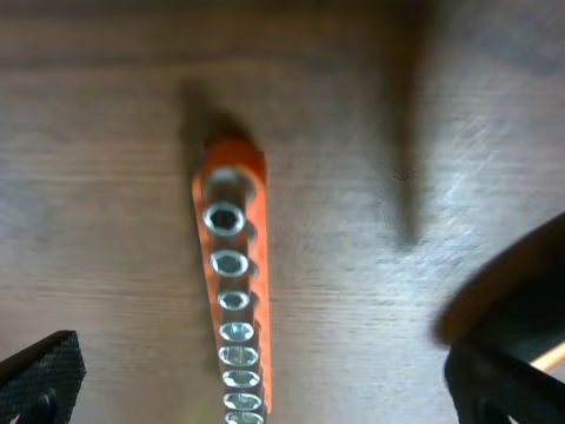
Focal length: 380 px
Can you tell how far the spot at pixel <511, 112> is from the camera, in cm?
8.3 cm

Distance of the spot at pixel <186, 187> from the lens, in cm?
9.6 cm

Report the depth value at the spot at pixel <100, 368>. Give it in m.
0.153 m

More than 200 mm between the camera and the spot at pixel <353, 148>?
no

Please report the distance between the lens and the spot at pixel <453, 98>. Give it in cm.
8.1 cm

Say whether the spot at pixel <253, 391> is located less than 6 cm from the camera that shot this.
no

